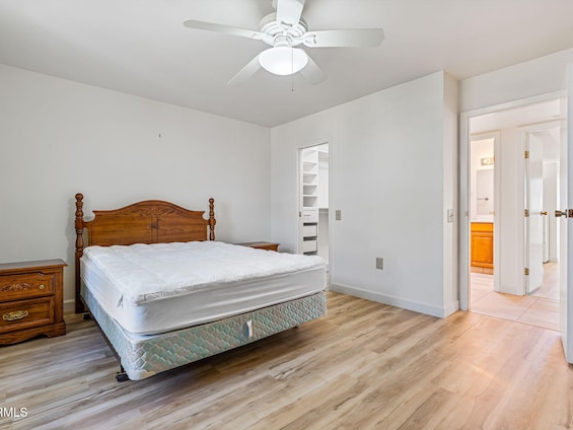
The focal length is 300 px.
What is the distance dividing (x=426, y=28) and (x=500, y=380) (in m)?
2.55

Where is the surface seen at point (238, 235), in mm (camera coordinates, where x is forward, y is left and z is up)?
(4762, 770, -333)

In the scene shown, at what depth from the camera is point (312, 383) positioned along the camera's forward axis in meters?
1.89

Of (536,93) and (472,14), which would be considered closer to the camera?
(472,14)

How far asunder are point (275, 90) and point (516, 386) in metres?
3.40

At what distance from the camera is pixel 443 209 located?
3.07 metres

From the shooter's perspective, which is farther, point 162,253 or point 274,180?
point 274,180

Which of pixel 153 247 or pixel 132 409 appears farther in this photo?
pixel 153 247

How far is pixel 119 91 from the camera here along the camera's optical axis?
3.54 meters

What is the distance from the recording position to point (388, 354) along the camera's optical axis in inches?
90.1

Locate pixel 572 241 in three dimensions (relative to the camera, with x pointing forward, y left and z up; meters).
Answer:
(2.11, -1.96, -0.18)

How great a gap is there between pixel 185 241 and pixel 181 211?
41 cm

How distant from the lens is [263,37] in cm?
195

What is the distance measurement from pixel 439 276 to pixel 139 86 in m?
3.88

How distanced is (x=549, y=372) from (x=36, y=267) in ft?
13.0

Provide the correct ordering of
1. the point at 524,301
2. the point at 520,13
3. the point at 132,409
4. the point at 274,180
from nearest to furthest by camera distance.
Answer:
the point at 132,409, the point at 520,13, the point at 524,301, the point at 274,180

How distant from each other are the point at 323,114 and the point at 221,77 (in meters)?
1.66

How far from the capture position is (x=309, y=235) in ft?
18.0

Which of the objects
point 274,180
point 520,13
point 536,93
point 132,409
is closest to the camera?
point 132,409

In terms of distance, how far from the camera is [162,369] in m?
1.69

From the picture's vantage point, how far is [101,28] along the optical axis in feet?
7.51

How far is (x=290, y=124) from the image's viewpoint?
483 cm

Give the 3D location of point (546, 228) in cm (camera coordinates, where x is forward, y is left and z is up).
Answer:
(633, -536, -28)
